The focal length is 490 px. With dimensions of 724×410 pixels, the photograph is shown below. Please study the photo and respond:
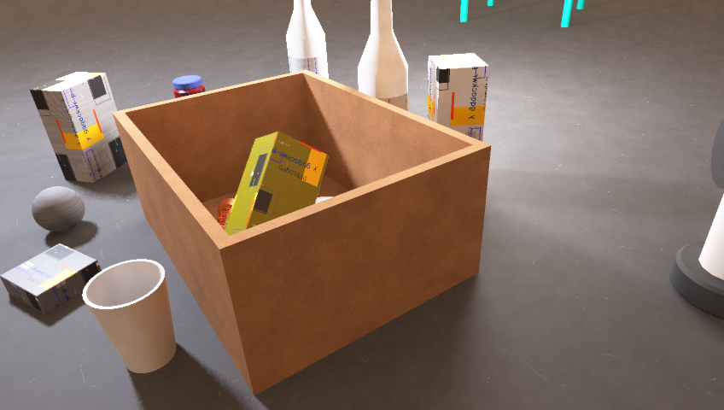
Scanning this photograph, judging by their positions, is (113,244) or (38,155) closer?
(113,244)

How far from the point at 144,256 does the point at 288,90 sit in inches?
13.05

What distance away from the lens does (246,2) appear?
2648 millimetres

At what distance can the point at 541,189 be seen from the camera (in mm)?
776

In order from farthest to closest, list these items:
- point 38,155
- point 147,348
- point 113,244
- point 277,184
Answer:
1. point 38,155
2. point 113,244
3. point 277,184
4. point 147,348

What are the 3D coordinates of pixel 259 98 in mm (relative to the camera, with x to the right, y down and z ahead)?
(-160, -165, 765)

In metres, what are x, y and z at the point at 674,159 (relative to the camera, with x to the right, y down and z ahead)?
(0.536, -0.078, 0.844)

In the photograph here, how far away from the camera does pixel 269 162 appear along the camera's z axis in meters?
0.54

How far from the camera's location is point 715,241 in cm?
52.0

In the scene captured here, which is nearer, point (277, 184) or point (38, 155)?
point (277, 184)

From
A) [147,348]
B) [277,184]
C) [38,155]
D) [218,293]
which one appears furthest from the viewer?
[38,155]

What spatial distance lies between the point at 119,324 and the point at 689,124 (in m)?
1.05

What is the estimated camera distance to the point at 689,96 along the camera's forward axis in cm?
110.3

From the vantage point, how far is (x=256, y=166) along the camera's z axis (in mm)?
563

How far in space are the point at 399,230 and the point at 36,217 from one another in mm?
536

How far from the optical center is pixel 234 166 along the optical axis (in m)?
0.79

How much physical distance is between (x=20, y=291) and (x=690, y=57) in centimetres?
161.9

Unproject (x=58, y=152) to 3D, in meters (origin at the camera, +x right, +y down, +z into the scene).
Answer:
(-0.523, -0.090, 0.847)

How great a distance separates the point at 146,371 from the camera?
492 millimetres

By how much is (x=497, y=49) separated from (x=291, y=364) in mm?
1331

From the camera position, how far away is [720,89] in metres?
1.14

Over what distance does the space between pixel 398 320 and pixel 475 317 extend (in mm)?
85
